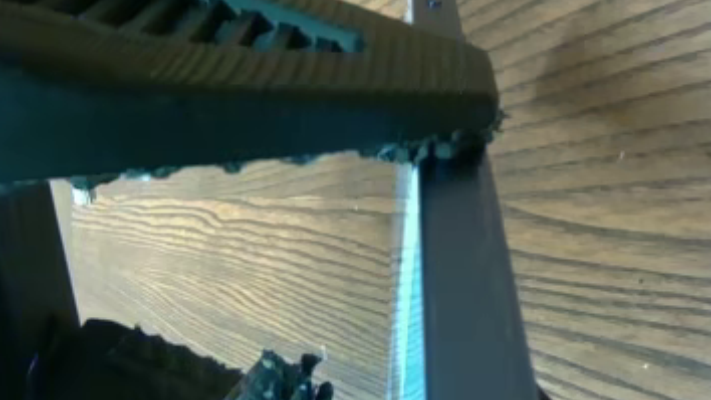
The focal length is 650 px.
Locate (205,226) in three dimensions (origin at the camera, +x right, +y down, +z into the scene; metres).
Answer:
(-0.098, 0.017, 0.444)

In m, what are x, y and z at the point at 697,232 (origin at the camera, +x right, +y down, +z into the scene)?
(0.085, 0.008, 0.156)

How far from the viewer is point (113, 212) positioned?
663 millimetres

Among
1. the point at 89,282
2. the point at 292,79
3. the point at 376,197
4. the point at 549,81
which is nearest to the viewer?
the point at 292,79

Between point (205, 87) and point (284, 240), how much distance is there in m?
0.294

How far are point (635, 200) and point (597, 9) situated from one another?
0.055 m

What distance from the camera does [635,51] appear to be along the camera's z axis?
0.168 metres

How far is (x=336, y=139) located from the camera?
0.208 feet

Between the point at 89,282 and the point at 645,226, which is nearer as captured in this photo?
the point at 645,226

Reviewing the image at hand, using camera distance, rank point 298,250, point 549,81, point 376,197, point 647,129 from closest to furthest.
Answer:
point 647,129 < point 549,81 < point 376,197 < point 298,250

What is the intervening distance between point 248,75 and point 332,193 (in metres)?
0.244

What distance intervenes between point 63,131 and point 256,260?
12.89 inches

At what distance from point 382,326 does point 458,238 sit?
21.0 centimetres

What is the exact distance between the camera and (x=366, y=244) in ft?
0.922

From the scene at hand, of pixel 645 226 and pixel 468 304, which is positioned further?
pixel 645 226

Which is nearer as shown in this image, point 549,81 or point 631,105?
point 631,105

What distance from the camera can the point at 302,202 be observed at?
329 millimetres

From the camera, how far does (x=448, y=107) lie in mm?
66

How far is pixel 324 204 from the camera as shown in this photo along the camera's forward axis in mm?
311

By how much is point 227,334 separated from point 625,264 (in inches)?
11.46

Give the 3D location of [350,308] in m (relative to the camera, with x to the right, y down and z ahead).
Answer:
(-0.002, 0.047, 0.292)

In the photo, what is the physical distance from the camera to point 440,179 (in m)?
0.072

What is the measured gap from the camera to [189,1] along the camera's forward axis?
0.264ft
